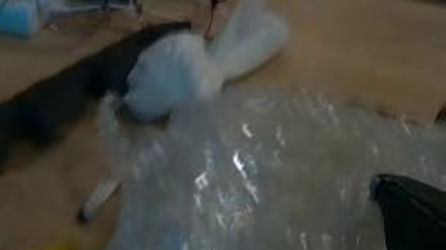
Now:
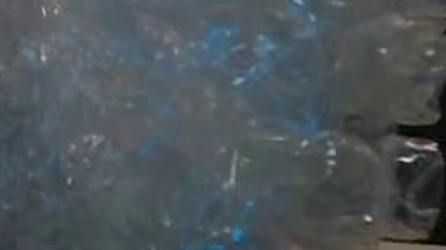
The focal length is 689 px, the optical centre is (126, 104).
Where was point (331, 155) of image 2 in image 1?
moved
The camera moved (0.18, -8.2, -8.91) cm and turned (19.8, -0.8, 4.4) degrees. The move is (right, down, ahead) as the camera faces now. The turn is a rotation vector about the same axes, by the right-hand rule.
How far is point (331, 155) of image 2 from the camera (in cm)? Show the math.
Same point in image 1: it moved, so can't triangulate
Estimated depth ≈ 7.8 cm
